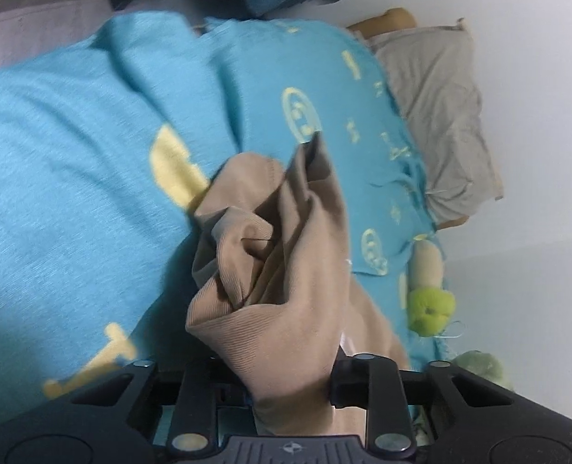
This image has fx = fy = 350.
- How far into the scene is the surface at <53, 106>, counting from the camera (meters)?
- ~0.126 m
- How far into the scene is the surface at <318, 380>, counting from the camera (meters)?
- ~0.102 m
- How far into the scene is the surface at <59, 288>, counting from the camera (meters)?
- ~0.111 m
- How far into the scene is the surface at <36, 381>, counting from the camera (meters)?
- ~0.092 m
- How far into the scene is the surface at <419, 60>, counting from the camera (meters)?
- ~0.898 m
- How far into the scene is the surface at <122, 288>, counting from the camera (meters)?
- ~0.135 m
